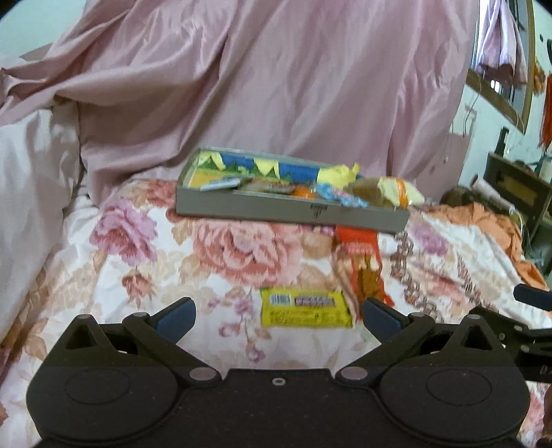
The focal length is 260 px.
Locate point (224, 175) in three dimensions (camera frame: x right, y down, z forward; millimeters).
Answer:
(-104, -119, 474)

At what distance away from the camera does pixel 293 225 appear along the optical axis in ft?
1.150

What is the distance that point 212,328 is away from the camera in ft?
0.837

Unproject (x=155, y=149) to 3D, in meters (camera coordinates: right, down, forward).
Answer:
(-0.229, -0.165, 0.420)

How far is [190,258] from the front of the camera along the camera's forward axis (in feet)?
1.056

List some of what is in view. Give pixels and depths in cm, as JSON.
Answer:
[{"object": "flowered bed", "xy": [242, 248], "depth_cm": 33.6}, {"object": "yellow packet", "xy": [305, 307], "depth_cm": 29.6}, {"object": "grey box", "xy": [290, 207], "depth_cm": 32.8}]

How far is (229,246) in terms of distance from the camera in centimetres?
33.3

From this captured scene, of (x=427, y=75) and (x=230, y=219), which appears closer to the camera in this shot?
(x=230, y=219)

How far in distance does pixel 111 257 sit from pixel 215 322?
155mm

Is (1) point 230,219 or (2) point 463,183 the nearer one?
(1) point 230,219

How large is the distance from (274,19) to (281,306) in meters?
0.628

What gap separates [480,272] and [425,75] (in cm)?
58.7

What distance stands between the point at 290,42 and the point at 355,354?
0.641 m

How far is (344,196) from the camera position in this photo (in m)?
0.359

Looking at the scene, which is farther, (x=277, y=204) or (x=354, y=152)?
(x=354, y=152)

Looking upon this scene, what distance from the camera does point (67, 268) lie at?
10.02 inches

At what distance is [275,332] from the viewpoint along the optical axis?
27.3cm

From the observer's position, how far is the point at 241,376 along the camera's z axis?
0.059m
